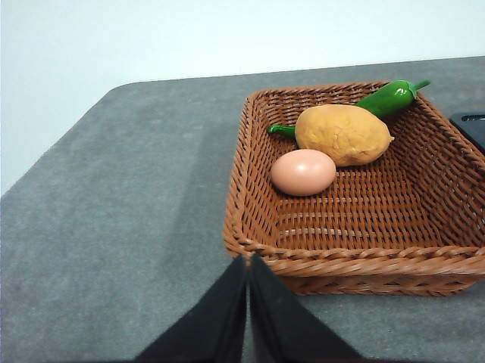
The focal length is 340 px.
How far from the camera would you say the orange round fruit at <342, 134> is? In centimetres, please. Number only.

32.3

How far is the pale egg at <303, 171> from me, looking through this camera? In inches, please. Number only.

11.9

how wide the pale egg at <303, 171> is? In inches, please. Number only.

2.3

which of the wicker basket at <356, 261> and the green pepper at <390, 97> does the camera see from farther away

green pepper

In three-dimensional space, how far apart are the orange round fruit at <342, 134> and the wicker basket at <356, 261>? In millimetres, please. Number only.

163

